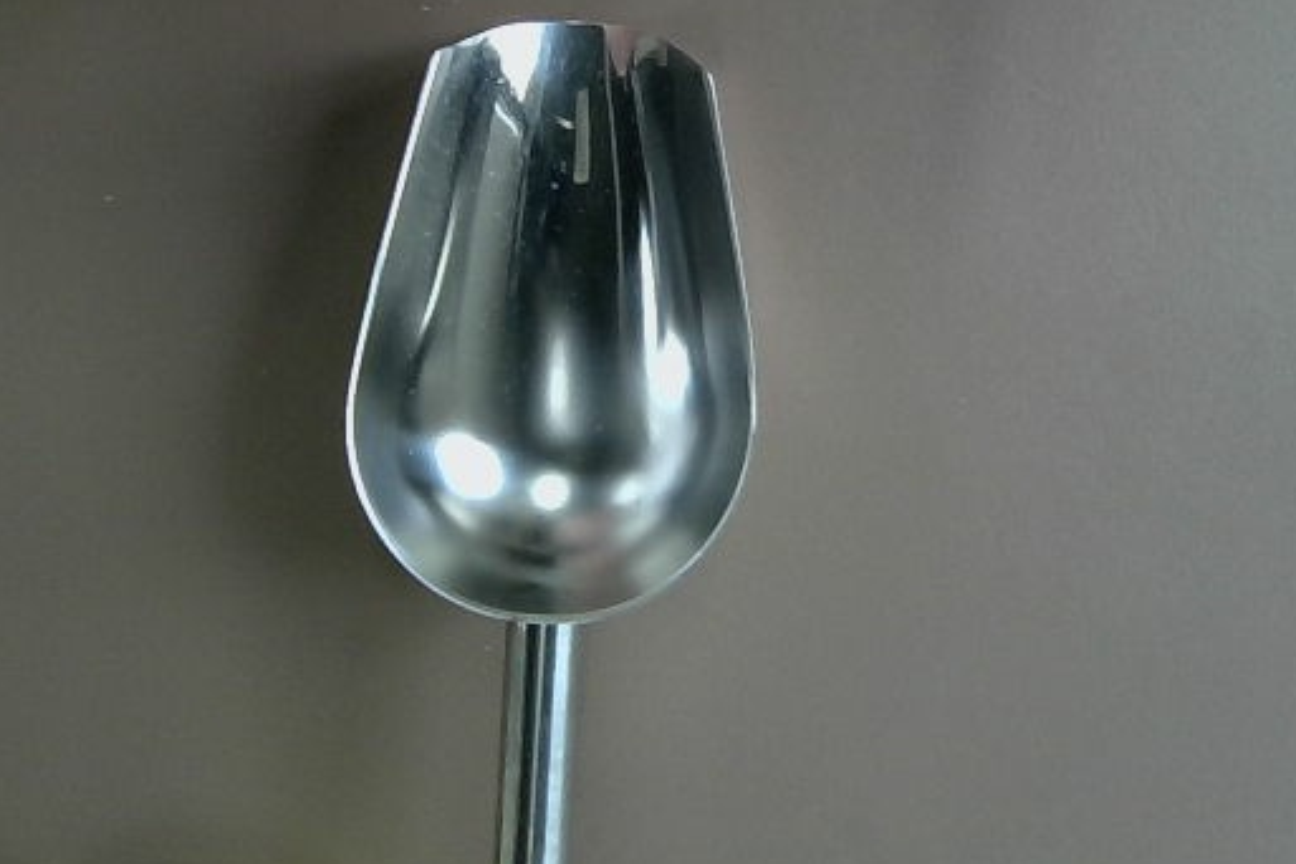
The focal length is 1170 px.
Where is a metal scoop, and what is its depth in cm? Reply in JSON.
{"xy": [552, 413], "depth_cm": 29.8}
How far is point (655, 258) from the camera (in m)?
0.293
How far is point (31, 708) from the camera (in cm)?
33.3
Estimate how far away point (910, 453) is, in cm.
32.0
